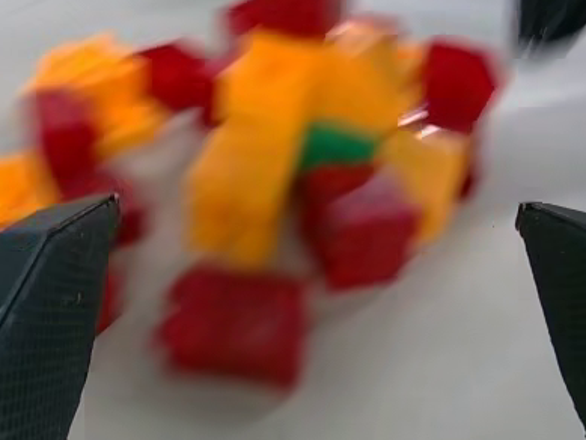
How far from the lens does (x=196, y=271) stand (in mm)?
181

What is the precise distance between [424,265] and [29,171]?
143 millimetres

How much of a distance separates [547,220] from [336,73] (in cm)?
13.0

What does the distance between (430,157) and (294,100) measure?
2.17 inches

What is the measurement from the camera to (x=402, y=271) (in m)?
0.22

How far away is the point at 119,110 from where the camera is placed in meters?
0.25

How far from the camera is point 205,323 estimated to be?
168 millimetres

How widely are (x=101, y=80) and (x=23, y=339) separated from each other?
0.19 m

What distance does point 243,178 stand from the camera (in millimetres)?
195

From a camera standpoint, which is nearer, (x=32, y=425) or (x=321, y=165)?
(x=32, y=425)

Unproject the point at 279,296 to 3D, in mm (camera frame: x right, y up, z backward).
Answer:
(-4, -22, -178)

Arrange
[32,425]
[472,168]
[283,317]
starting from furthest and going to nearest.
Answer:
[472,168] → [283,317] → [32,425]

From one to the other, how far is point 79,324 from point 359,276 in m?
0.13

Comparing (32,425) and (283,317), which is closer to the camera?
(32,425)

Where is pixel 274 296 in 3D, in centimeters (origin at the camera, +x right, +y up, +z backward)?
(-0.5, -2.2, -17.8)

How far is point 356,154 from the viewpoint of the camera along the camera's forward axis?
218 millimetres

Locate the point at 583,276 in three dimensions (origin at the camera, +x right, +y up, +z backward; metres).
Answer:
(0.040, -0.008, -0.082)

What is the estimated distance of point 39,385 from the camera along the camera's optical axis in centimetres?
7.0

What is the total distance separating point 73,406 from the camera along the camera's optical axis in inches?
3.23

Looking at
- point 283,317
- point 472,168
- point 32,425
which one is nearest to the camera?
point 32,425

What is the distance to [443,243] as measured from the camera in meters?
0.23

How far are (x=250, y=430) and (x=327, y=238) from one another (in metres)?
0.07
